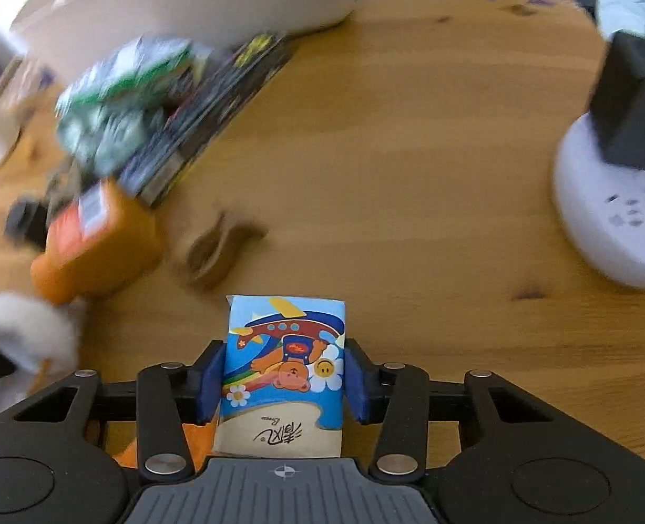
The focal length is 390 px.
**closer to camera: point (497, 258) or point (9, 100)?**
Point (497, 258).

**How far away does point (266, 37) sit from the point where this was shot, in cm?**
25.2cm.

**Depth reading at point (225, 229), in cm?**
19.6cm.

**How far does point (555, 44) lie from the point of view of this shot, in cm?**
24.0cm.

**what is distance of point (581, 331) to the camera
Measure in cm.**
16.6cm.

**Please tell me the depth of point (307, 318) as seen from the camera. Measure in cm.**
13.1cm.

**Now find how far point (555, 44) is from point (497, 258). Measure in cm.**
20.8cm.

